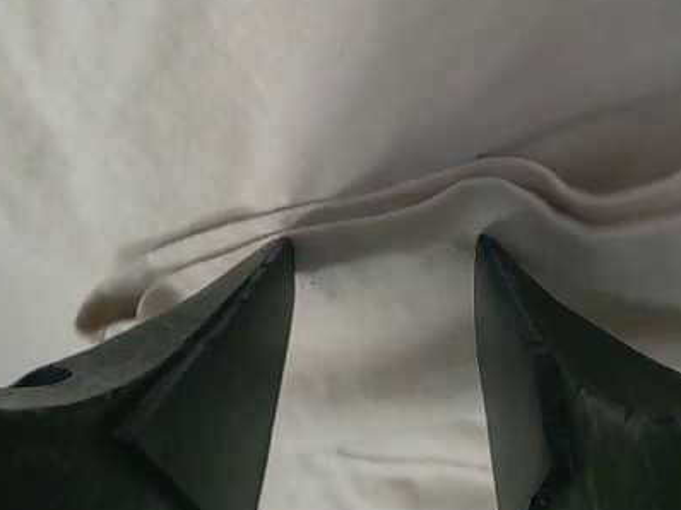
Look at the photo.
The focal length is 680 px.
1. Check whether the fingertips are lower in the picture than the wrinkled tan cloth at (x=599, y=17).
Yes.
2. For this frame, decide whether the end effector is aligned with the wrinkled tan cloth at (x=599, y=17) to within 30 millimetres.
No.
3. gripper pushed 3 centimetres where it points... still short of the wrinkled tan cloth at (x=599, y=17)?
No.
